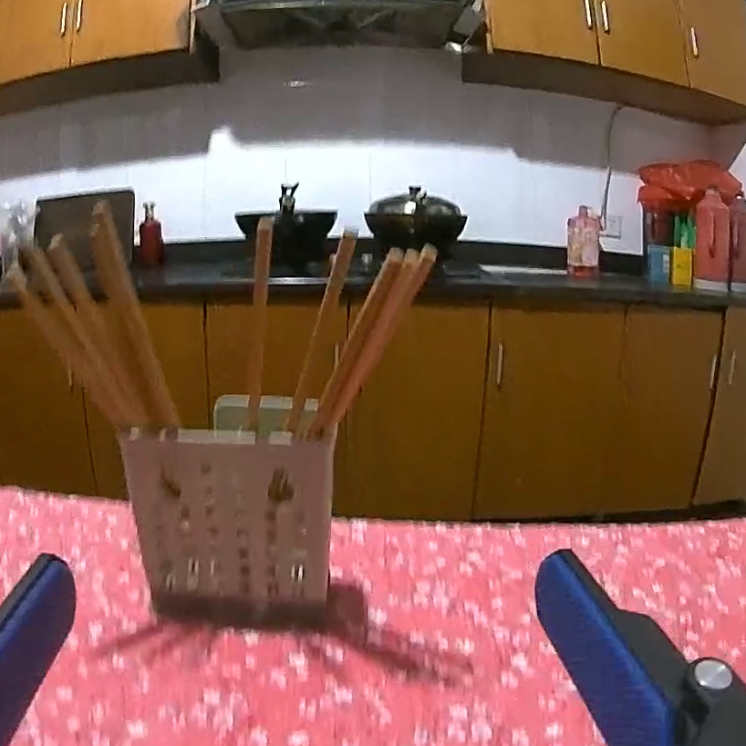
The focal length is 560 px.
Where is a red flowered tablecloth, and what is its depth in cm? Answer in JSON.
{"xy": [401, 722], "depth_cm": 27.8}
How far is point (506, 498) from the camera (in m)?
1.57
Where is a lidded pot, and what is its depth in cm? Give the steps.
Location: (415, 216)
Endpoints: (365, 220), (465, 223)
Span in pixels = sqrt((465 - 365)^2 + (223 - 220)^2) = 100 px
Real span ≈ 29.9 cm
Depth = focal length * real span / span in pixels = 560 * 29.9 / 100 = 167.4 cm
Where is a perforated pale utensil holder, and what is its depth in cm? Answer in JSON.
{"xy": [233, 512], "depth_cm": 33.9}
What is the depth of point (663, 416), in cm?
146.2
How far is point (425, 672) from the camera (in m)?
0.32
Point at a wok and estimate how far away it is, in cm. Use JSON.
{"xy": [287, 225], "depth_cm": 154.3}
